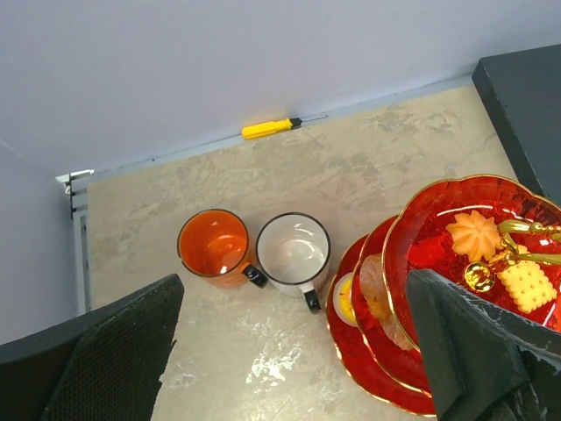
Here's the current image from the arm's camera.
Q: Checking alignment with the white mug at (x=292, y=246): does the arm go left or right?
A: My answer: left.
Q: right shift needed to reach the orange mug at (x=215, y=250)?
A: no
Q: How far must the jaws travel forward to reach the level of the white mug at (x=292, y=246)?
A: That'd be 24.3 cm.
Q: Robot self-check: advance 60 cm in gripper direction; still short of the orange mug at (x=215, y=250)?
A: no
